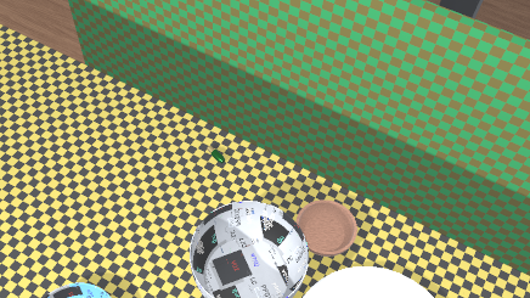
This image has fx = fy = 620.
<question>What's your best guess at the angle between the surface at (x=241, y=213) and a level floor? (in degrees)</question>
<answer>82 degrees</answer>
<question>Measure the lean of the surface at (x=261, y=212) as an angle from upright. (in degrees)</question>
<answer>6 degrees</answer>
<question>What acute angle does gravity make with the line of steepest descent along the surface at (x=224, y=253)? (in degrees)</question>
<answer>89 degrees</answer>
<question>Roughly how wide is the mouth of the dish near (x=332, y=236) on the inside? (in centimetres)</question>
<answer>8.6 centimeters</answer>
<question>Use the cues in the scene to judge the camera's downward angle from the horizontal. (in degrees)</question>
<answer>55 degrees</answer>
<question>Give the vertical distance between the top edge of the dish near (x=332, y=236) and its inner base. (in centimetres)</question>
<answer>2.2 centimeters</answer>
